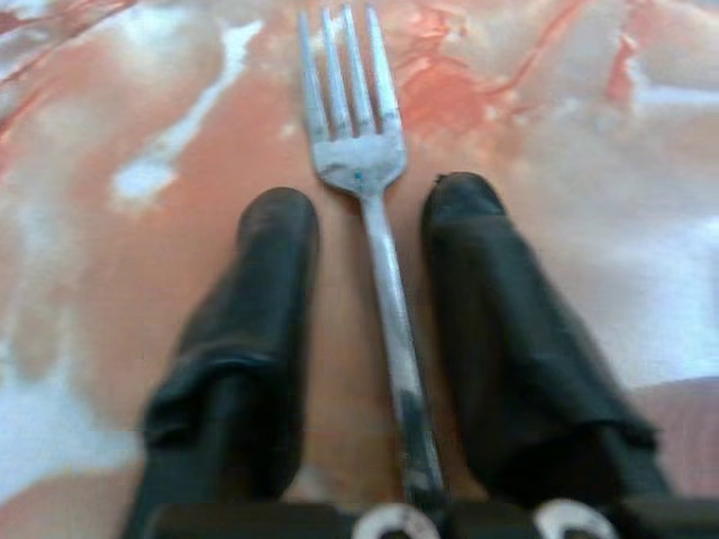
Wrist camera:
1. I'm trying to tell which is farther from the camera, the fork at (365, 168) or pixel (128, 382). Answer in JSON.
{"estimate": "fork at (365, 168)"}
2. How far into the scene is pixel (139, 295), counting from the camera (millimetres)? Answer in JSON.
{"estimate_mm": 101}
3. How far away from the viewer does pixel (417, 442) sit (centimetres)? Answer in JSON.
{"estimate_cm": 7.4}
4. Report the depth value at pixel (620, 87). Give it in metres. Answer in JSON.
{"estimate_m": 0.127}
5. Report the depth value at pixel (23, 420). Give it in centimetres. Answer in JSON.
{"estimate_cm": 8.7}
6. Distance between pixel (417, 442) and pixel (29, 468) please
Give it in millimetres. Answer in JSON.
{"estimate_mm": 71}
